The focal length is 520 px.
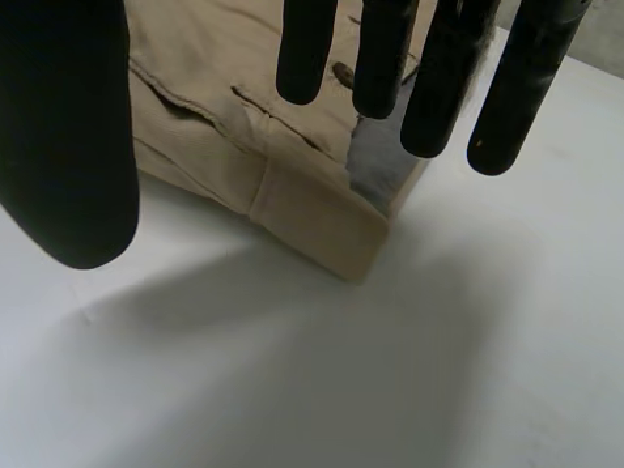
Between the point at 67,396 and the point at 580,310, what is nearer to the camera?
the point at 67,396

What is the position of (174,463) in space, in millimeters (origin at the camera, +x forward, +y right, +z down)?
(176, -47, 78)

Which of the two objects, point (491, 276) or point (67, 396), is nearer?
point (67, 396)

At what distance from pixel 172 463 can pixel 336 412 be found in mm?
62

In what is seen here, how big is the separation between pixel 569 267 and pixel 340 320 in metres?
0.133

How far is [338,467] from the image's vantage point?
0.184 metres

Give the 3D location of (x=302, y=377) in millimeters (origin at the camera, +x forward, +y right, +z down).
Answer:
(204, -4, 56)

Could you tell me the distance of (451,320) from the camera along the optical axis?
9.22 inches

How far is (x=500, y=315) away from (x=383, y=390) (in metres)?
0.072

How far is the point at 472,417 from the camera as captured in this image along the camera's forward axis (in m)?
0.206

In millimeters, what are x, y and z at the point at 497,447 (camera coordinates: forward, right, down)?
(200, 71, 82)

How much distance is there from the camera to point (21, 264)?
0.707ft

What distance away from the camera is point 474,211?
0.938 feet

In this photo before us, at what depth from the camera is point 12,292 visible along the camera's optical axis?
206 millimetres

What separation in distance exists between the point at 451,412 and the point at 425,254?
0.081 m

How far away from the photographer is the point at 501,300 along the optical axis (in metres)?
0.248

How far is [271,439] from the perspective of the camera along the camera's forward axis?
0.186 meters

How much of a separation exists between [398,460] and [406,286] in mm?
79

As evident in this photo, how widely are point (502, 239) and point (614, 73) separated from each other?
0.416 metres

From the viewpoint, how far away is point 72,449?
0.571 feet
